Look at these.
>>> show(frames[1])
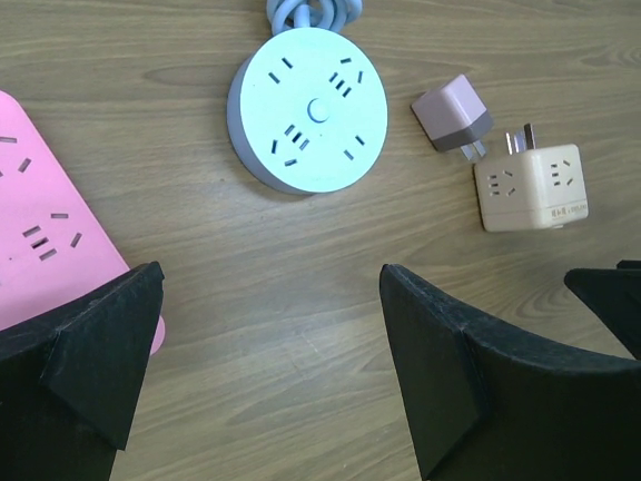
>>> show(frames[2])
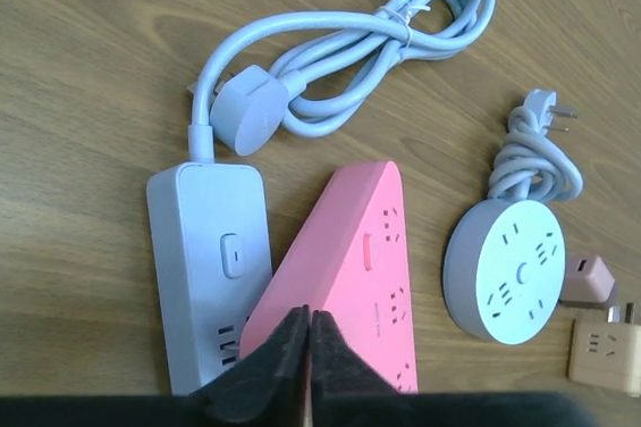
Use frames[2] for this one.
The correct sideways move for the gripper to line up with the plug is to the right.
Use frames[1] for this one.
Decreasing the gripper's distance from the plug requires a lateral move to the right.
